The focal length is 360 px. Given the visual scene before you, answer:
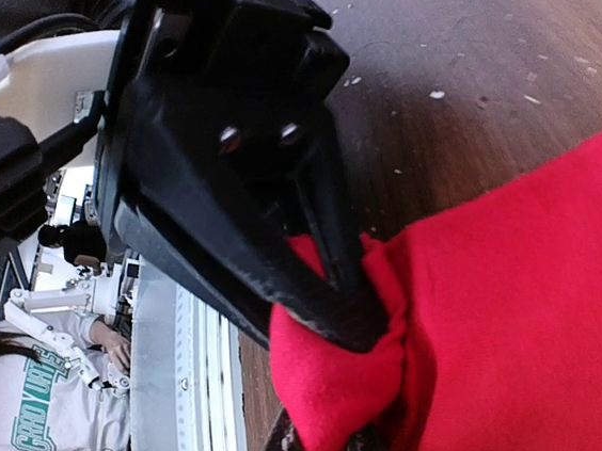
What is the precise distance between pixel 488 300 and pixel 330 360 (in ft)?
0.119

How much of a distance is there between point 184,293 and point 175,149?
0.813ft

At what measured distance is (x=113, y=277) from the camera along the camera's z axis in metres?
0.900

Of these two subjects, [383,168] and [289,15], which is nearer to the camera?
[289,15]

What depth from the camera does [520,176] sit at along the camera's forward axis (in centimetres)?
7.3

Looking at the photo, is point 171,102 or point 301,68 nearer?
point 171,102

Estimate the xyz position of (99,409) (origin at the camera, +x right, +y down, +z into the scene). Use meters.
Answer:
(-0.496, 0.446, 0.715)

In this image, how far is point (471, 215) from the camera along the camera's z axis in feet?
0.253

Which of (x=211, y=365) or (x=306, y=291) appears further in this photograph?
(x=211, y=365)

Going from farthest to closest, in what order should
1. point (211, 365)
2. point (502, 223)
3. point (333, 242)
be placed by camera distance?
point (211, 365), point (333, 242), point (502, 223)

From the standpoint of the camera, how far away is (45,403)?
651mm

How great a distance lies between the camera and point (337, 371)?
0.073 meters

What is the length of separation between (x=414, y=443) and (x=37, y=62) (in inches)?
5.93

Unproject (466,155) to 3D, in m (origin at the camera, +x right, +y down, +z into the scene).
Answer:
(0.043, -0.019, 0.087)

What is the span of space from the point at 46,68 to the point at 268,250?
93 mm

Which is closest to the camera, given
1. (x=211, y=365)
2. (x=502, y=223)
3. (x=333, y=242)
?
(x=502, y=223)

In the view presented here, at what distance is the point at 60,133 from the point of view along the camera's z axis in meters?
0.097

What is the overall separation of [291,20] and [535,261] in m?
0.085

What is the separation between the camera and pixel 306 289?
3.15 inches

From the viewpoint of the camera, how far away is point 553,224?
0.060 meters

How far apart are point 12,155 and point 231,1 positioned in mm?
71

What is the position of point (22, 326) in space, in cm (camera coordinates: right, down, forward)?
(-71.4, 25.5, 71.7)

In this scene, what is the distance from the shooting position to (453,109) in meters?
0.094
